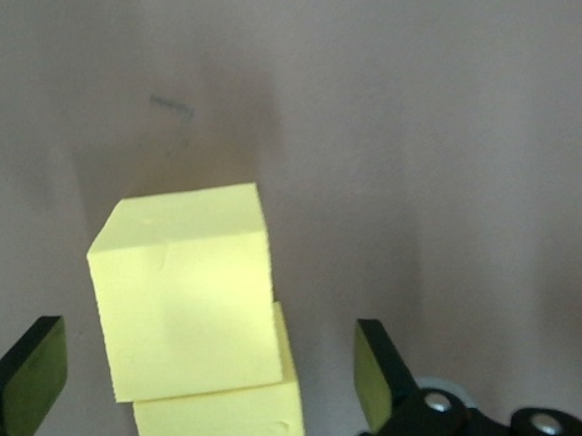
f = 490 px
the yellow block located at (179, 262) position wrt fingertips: 1.1 centimetres to the left / 2.8 centimetres up / 0.5 centimetres forward
